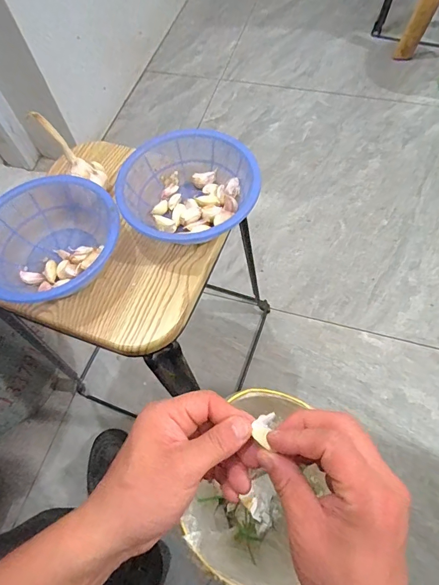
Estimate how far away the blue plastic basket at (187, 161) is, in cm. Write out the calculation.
Edges: (114, 186), (260, 186)
True span ~ 17.4 cm
Span in the image = 260 - 114 = 146 px
Focal length ~ 380 px
Distance from the camera = focal length * true span / span in the image = 380 * 17.4 / 146 = 45.3 cm
